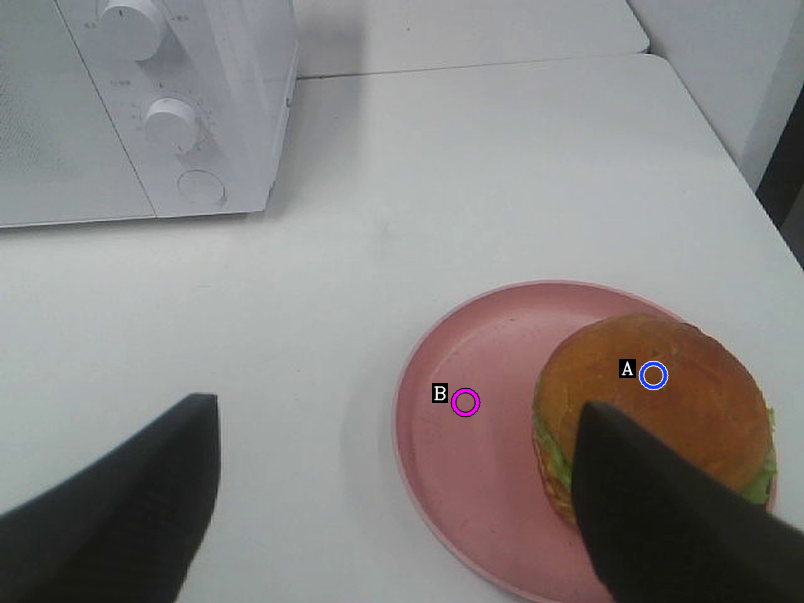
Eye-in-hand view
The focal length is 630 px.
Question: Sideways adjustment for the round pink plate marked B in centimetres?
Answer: right by 4.1cm

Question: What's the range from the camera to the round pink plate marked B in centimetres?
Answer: approximately 40.1cm

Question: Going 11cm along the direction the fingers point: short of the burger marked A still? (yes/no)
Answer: yes

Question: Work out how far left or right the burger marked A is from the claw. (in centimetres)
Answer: right by 11.3cm

